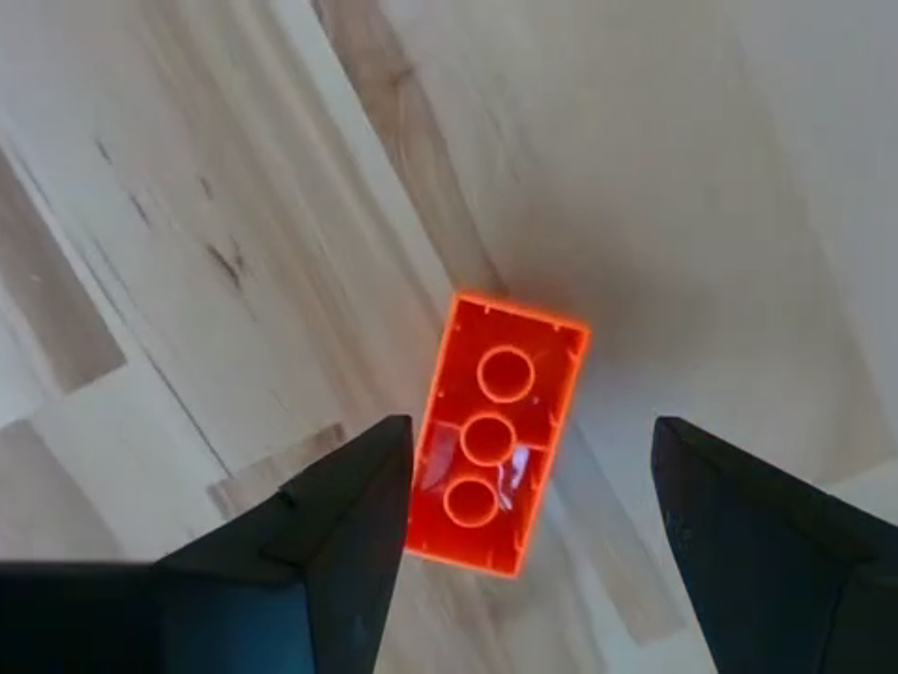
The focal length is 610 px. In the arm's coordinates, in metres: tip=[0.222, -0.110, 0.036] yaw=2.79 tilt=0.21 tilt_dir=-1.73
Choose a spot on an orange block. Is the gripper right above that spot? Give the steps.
Orange block: pixel (513, 349)
Going straight down, the gripper lands at: (536, 403)
Offset right in the picture ~ -0.005 m
Offset up in the picture ~ 0.013 m
Picture right, in the arm's axes = (cos(yaw), sin(yaw)) = (cos(2.79), sin(2.79)) = (-0.939, 0.344)
Picture up, in the arm's axes = (-sin(yaw), cos(yaw)) = (-0.344, -0.939)
Move = offset right * picture right + offset up * picture up = -0.005 * (-0.939, 0.344) + 0.013 * (-0.344, -0.939) = (0.000, -0.014) m
Target = tip + move = (0.222, -0.110) + (0.000, -0.014) = (0.222, -0.124) m
Length of the move = sqrt(0.000**2 + (-0.014)**2) = 0.014 m
Lined up (within 0.02 m)? 0.014 < 0.02, so yes
